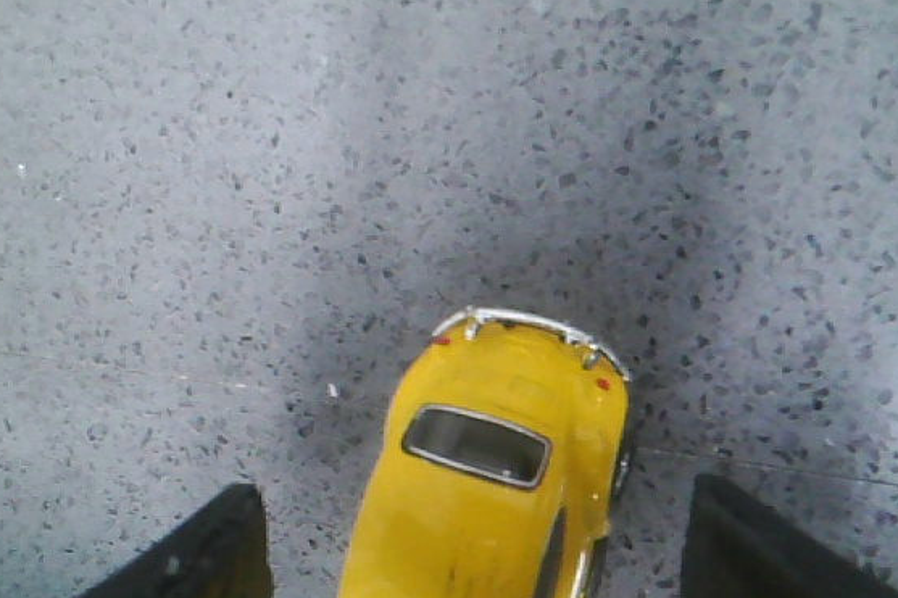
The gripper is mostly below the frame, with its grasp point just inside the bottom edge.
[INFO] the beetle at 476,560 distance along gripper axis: 9 mm
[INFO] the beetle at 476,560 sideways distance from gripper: right 2 mm
